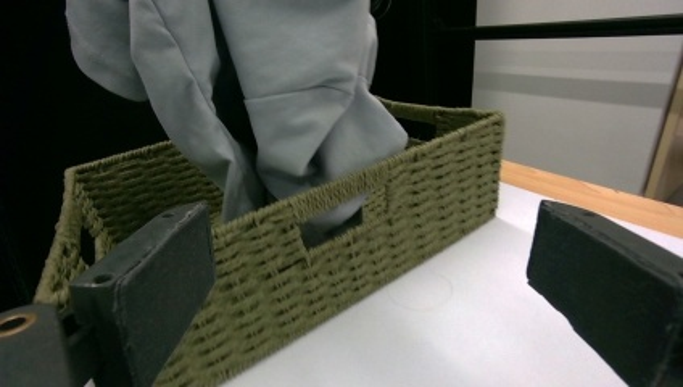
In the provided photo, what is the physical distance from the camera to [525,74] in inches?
56.13

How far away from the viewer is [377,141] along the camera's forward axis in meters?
0.277

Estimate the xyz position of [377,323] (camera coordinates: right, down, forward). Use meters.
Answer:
(0.030, 0.105, 0.284)

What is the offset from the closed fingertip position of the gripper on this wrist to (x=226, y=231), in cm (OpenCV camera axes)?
(-8.0, 1.7, 10.6)

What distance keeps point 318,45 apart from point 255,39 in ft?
0.126

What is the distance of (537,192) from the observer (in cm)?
43.6

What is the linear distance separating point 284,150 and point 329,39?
77mm

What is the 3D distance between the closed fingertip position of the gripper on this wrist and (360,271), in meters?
0.191

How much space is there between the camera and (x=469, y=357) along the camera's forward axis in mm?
246

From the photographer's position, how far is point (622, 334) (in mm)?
70

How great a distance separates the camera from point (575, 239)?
0.080m

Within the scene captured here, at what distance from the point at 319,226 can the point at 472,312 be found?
141mm

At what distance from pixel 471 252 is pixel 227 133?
9.82 inches

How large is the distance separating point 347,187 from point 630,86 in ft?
4.502

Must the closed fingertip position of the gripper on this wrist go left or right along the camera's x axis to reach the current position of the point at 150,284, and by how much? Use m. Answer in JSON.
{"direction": "left", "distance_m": 0.045}

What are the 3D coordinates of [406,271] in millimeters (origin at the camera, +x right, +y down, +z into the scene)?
(62, 74, 329)

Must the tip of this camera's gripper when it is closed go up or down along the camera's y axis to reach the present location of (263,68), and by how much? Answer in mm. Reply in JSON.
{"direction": "up", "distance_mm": 84}

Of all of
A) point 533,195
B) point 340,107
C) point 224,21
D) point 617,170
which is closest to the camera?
point 224,21

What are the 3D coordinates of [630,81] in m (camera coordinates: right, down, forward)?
(0.967, -0.373, 1.160)

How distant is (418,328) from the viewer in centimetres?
27.4

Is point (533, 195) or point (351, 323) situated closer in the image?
point (351, 323)

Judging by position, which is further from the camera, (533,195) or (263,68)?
(533,195)

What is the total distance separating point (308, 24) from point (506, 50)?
1.512 m

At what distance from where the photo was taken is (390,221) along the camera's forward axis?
295mm

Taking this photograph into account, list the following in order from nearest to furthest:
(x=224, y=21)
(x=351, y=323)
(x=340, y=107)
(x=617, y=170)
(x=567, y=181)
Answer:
(x=224, y=21)
(x=340, y=107)
(x=351, y=323)
(x=567, y=181)
(x=617, y=170)

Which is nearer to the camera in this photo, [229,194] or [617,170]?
[229,194]

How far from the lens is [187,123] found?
0.727 ft
